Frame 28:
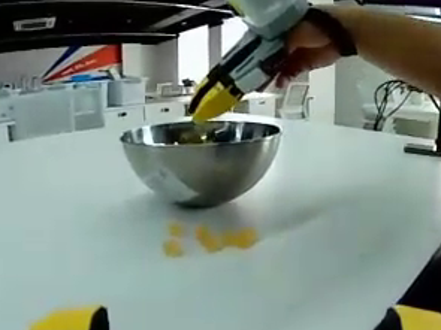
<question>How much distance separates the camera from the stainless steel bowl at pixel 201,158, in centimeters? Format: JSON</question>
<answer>{"answer_cm": 31.0}</answer>
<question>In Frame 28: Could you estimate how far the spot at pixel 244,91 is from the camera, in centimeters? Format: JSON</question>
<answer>{"answer_cm": 34.9}</answer>
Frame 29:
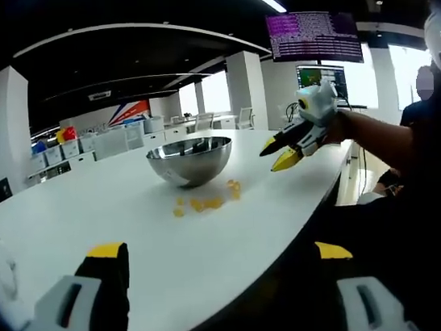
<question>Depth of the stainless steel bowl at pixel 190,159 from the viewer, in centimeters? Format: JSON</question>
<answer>{"answer_cm": 30.5}</answer>
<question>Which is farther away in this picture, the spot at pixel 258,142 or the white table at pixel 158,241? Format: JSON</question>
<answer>{"answer": "spot at pixel 258,142"}</answer>
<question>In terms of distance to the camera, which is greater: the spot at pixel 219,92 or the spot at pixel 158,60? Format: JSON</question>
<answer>{"answer": "spot at pixel 219,92"}</answer>
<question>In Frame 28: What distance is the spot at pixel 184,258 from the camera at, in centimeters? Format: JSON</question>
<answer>{"answer_cm": 27.1}</answer>
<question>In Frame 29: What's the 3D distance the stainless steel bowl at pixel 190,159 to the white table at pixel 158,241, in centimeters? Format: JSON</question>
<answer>{"answer_cm": 15.2}</answer>
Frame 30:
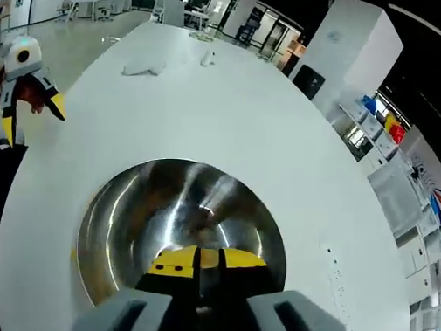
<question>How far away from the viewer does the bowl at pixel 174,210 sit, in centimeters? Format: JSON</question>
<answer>{"answer_cm": 19.6}</answer>
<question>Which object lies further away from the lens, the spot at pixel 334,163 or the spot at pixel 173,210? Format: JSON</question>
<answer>{"answer": "spot at pixel 334,163"}</answer>
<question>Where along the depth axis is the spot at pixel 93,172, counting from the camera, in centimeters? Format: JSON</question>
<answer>{"answer_cm": 23.4}</answer>
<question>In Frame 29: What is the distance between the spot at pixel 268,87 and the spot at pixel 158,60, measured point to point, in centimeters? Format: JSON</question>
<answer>{"answer_cm": 339.1}</answer>
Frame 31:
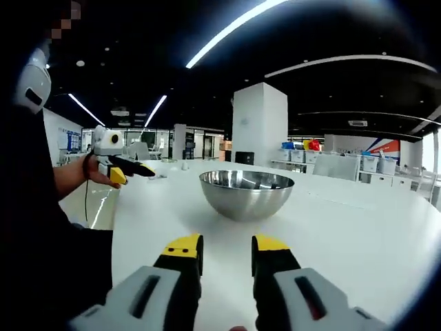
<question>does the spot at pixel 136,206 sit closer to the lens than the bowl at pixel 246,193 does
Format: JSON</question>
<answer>{"answer": false}</answer>
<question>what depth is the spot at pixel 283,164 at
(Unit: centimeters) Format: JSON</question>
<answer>{"answer_cm": 301.7}</answer>
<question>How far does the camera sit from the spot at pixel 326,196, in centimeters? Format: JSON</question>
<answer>{"answer_cm": 44.7}</answer>
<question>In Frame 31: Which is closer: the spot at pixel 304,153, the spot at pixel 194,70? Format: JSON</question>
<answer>{"answer": "spot at pixel 304,153"}</answer>
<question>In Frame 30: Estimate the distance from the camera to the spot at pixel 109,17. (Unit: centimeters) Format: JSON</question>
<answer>{"answer_cm": 375.0}</answer>
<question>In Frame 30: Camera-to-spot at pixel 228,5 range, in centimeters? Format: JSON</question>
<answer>{"answer_cm": 483.4}</answer>
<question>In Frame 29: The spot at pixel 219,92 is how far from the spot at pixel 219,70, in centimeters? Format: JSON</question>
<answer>{"answer_cm": 77.5}</answer>
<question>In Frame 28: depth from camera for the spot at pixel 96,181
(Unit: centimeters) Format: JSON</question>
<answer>{"answer_cm": 50.7}</answer>
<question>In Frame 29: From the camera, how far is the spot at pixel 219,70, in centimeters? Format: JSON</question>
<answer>{"answer_cm": 508.7}</answer>
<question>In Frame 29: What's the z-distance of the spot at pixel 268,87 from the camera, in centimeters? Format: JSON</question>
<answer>{"answer_cm": 477.6}</answer>
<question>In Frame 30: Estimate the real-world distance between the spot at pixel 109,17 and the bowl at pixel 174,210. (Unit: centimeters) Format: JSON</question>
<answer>{"answer_cm": 708.6}</answer>
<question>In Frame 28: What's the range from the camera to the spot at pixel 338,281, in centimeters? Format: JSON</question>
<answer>{"answer_cm": 22.4}</answer>
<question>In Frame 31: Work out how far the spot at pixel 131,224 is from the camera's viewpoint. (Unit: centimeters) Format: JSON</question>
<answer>{"answer_cm": 23.0}</answer>
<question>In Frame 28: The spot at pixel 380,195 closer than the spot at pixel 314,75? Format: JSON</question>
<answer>{"answer": true}</answer>
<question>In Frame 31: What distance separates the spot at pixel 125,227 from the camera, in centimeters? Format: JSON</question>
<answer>{"answer_cm": 21.2}</answer>
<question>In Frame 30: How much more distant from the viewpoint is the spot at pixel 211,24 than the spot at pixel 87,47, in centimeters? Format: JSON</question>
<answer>{"answer_cm": 313.6}</answer>
